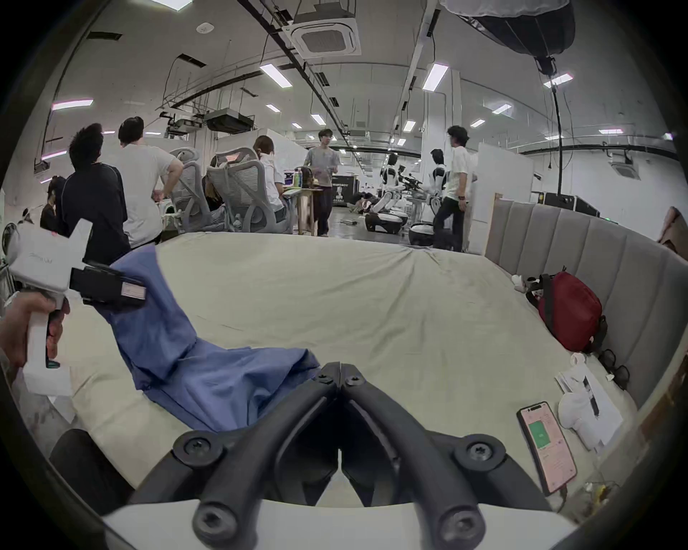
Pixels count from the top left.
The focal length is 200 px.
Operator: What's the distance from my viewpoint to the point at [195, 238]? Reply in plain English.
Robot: Measured from the camera, the point at [195, 238] is 1.020 m away.
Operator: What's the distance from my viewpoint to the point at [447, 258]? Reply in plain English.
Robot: Measured from the camera, the point at [447, 258] is 0.890 m away.
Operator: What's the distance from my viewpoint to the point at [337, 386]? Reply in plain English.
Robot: Measured from the camera, the point at [337, 386] is 0.086 m away.
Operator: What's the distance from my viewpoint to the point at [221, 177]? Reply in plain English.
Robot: Measured from the camera, the point at [221, 177] is 1.103 m away.
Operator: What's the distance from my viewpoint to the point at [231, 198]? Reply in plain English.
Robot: Measured from the camera, the point at [231, 198] is 1.251 m away.
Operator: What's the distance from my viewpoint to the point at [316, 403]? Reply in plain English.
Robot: Measured from the camera, the point at [316, 403] is 0.072 m away.
